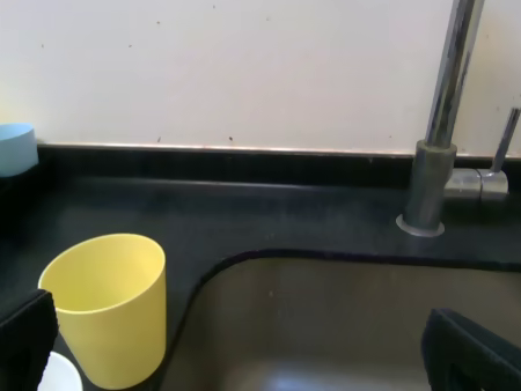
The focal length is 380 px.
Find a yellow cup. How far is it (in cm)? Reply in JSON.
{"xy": [103, 279], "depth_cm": 27.8}
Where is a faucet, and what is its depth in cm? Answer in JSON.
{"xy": [438, 182], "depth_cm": 38.2}
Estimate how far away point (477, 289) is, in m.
0.38
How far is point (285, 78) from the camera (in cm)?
47.2
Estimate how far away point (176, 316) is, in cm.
31.4
